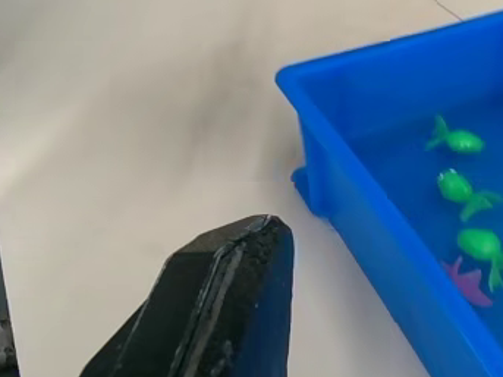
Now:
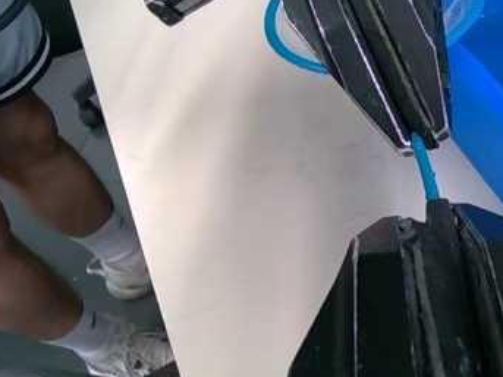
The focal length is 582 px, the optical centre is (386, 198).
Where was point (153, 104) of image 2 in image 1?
[40, 170]
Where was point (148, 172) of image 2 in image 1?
[25, 238]
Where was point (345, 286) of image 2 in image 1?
on the gripper
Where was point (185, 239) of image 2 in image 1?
[56, 311]
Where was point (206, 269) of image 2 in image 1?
[74, 343]
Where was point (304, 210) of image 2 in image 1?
hidden
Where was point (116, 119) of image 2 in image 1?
out of view
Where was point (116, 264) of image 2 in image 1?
out of view
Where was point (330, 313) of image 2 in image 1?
on the gripper
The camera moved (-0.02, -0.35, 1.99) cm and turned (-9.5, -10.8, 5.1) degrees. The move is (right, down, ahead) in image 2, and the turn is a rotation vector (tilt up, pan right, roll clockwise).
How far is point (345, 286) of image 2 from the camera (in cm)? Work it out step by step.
Match in image 1: it moves with the camera, so can't triangulate
Estimated depth ≈ 7.1 cm
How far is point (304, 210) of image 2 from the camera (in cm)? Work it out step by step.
Match in image 1: hidden, so can't triangulate
Estimated depth ≈ 30.6 cm
